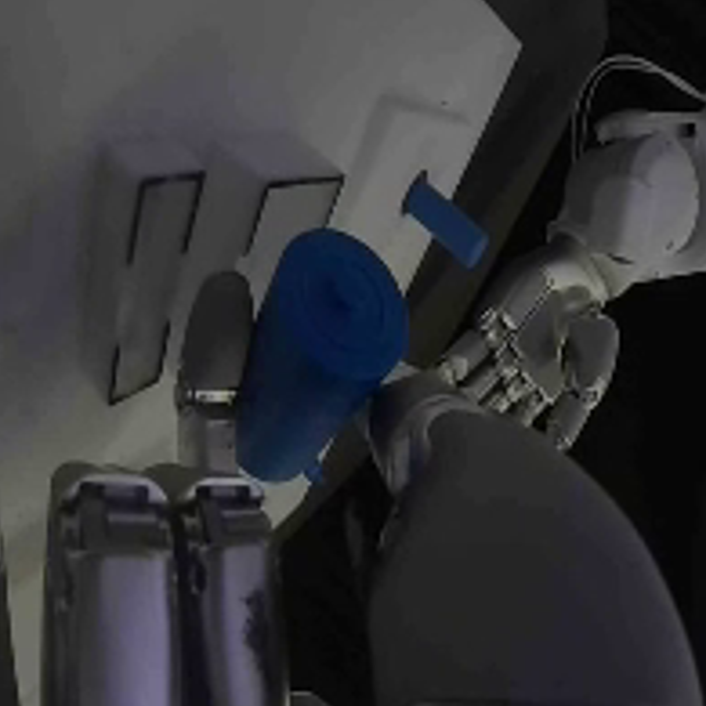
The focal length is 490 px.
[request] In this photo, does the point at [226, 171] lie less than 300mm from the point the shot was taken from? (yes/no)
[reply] yes
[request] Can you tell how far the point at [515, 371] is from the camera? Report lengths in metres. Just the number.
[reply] 0.349
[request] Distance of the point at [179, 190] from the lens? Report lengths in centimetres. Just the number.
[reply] 10.0
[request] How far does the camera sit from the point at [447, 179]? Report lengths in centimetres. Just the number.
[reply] 29.1
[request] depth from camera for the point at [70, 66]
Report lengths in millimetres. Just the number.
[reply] 75
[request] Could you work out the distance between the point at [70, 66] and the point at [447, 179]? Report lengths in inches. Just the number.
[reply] 9.6
